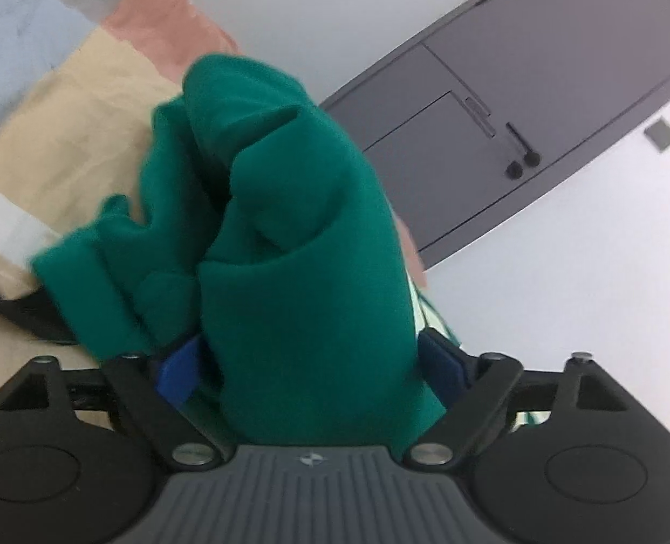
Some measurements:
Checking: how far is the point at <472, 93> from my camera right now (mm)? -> I'd say 1261 mm.
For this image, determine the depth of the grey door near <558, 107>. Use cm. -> The depth is 104.5 cm.
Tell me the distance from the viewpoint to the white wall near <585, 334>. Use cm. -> Estimated at 82.8 cm.
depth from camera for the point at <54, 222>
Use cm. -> Approximately 16.0 cm.
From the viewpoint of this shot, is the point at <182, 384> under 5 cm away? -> No
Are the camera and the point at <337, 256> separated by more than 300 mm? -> No
